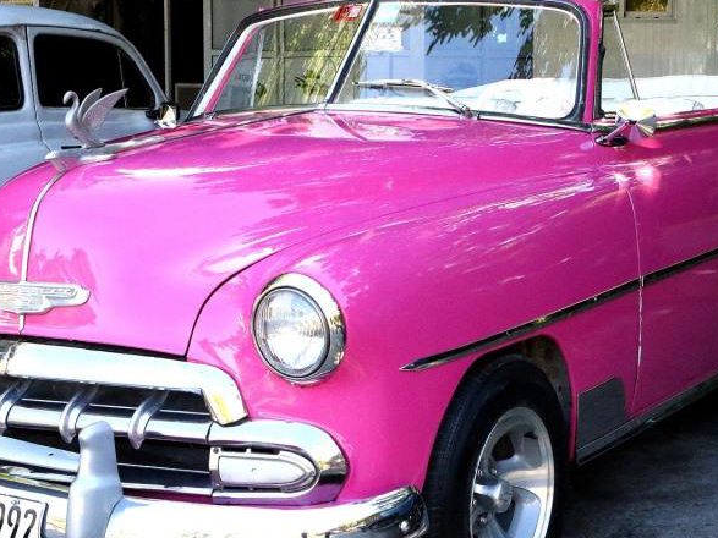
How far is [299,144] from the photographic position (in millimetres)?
4120

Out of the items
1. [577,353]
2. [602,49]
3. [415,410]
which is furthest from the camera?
[602,49]

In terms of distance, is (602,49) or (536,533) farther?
(602,49)

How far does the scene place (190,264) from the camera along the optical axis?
132 inches

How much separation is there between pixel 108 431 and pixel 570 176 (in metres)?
1.59

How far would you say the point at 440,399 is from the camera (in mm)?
3308

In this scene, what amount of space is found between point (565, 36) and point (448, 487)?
6.20 ft

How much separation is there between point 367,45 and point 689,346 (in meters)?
1.42

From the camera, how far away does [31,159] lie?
677 cm

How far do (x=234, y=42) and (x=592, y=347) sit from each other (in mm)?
1973

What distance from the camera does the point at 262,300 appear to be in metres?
3.15

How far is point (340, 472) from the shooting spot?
3.13 meters

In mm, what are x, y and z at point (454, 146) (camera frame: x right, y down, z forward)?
(273, -352, 4109)

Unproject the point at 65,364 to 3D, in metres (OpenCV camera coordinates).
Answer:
(-0.68, 0.22, 3.31)

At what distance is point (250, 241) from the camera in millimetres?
3366

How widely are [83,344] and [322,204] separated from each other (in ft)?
2.23

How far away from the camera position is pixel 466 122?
4.43 meters

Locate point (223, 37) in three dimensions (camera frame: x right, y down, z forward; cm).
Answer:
(-137, -234, 1450)

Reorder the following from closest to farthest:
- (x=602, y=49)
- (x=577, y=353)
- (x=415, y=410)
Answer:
(x=415, y=410), (x=577, y=353), (x=602, y=49)

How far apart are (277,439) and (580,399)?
1102mm

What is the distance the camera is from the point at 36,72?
7.08m

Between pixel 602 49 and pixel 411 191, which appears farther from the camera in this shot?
pixel 602 49
